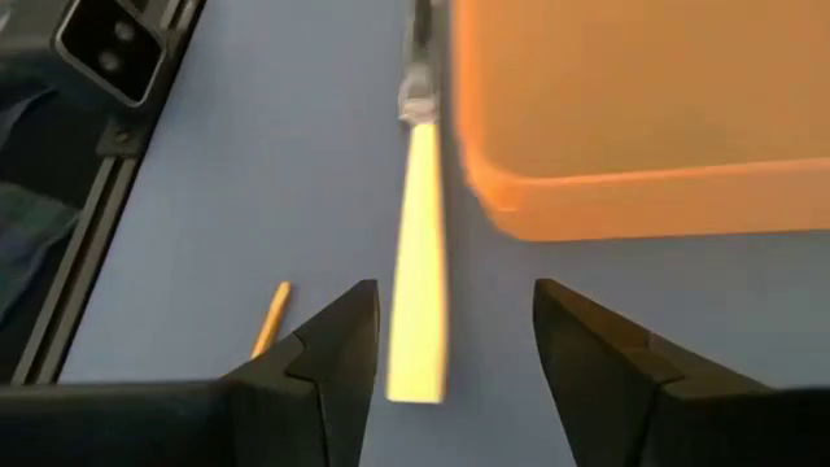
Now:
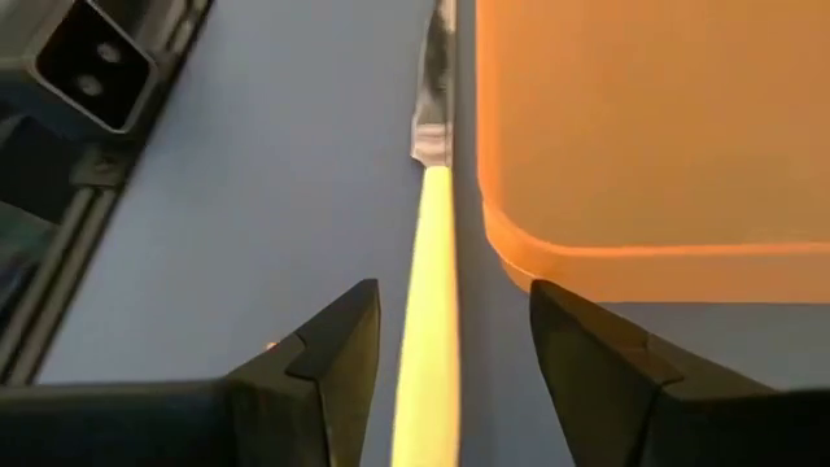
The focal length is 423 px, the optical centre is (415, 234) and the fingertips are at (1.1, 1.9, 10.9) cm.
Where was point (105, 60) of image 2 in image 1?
[121, 38]
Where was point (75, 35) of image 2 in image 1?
[92, 14]
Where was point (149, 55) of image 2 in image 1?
[156, 34]
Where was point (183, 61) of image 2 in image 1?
[187, 37]
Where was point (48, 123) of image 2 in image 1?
[74, 98]
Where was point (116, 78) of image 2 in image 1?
[130, 55]
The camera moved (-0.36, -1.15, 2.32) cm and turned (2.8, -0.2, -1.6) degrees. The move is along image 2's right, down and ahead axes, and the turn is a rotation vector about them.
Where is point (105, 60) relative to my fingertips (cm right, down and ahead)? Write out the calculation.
In image 1: (121, 38)
Lens distortion: small
Corrected for the turn = (121, 38) rotated by (-2.8, 0.2, 1.6) degrees = (135, 55)
Disparity in x = 135 - 105 = 30 px
Pixels from centre = 135 - 415 = -280 px
Depth = (focal length * move right - pixels from centre * move ahead) / disparity = (423 * (-0.36) - (-280) * 2.32) / 30 = (-152.28 - (-649.6)) / 30 = 497.32 / 30 = 16.6 cm
Right of the camera: about -12.3 cm
Down from the camera: about -6.9 cm
Offset = (right, down, depth) - fingertips = (-12.3, -6.9, 16.6) - (1.1, 1.9, 10.9) = (-13.4, -8.8, 5.7) cm
Between the fingers? no
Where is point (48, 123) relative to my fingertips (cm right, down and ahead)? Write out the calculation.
In image 1: (74, 98)
Lens distortion: small
Corrected for the turn = (74, 98) rotated by (-2.8, 0.2, 1.6) degrees = (85, 112)
Disparity in x = 85 - 48 = 37 px
Pixels from centre = 85 - 415 = -330 px
Depth = (focal length * move right - pixels from centre * move ahead) / disparity = (423 * (-0.36) - (-330) * 2.32) / 37 = (-152.28 - (-765.6)) / 37 = 613.32 / 37 = 16.6 cm
Right of the camera: about -14.6 cm
Down from the camera: about -4.4 cm
Offset = (right, down, depth) - fingertips = (-14.6, -4.4, 16.6) - (1.1, 1.9, 10.9) = (-15.7, -6.3, 5.7) cm
Between the fingers? no
